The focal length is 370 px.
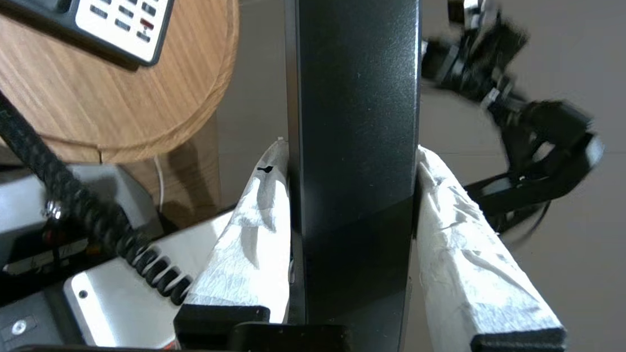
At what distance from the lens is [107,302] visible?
43.8cm

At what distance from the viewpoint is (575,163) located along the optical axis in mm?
257

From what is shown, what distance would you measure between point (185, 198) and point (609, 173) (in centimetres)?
118.5

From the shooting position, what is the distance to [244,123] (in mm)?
1287

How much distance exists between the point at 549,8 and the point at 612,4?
11.6cm

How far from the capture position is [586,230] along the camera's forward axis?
34.34 inches

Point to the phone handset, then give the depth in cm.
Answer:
(358,104), 11.3 cm

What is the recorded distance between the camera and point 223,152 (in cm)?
134.8

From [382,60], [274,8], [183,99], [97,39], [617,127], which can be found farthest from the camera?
[274,8]

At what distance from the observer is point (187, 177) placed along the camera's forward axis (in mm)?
1253

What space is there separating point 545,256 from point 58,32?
106.0 centimetres

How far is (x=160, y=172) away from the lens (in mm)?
1151

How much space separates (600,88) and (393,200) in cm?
96.1

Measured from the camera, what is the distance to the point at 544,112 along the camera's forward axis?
0.256 m

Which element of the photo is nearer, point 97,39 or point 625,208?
point 97,39

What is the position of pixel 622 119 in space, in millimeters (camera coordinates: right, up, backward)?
(693, 126, -810)

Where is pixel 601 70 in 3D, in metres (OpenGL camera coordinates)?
(0.650, 0.238, -0.814)

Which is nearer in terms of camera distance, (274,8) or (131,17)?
(131,17)
